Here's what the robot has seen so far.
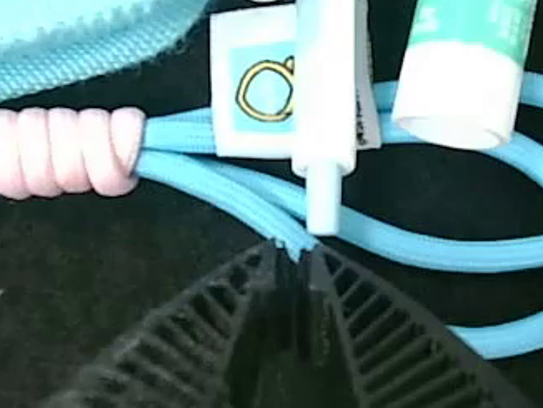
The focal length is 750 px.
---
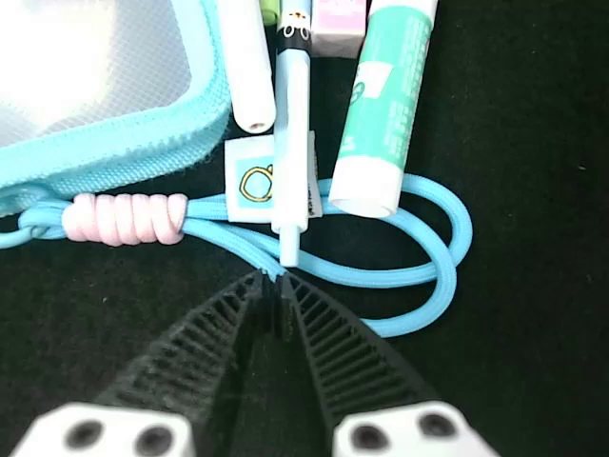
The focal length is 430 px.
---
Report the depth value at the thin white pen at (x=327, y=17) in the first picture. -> About 125 millimeters.
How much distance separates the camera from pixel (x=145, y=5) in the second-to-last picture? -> Its depth is about 127 millimeters.
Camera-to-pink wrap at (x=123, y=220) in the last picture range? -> It's roughly 130 millimeters from the lens.
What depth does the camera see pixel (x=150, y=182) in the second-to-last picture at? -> Depth: 143 millimeters.
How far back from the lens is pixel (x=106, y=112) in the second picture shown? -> The camera is 143 millimeters from pixel (x=106, y=112) in the second picture shown.
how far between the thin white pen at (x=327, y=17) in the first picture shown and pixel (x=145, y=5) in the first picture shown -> Straight line: 30 millimeters.
